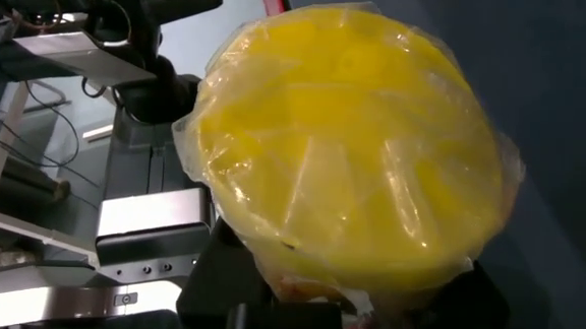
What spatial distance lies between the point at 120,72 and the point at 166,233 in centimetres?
20.6

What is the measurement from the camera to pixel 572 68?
0.216 meters

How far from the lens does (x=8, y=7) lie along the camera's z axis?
0.330 metres

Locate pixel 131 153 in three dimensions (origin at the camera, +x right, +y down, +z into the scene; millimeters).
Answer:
(-230, -15, 474)

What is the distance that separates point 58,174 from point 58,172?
0.041 ft

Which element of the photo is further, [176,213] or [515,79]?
[176,213]

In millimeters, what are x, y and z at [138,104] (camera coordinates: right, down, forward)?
(-213, -84, 458)

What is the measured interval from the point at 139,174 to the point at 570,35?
1.569ft

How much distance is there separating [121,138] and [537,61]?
49.4cm

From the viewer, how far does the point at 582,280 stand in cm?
16.7

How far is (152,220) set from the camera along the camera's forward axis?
0.430 metres

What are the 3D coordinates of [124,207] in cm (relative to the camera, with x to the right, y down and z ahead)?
(-22.1, 5.7, 43.6)

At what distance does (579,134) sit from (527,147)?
3.0 cm

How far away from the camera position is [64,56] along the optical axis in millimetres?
358

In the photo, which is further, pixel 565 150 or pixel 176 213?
pixel 176 213

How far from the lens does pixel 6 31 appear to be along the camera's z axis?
1.125 ft

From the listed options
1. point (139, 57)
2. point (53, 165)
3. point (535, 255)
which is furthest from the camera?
point (53, 165)

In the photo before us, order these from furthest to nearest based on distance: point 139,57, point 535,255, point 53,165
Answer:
point 53,165, point 139,57, point 535,255

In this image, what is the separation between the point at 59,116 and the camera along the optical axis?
1733 mm

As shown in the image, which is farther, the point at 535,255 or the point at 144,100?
the point at 144,100

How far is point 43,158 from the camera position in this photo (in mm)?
1621

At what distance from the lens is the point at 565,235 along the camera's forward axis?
17.7 centimetres

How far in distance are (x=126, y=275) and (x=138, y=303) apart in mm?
46
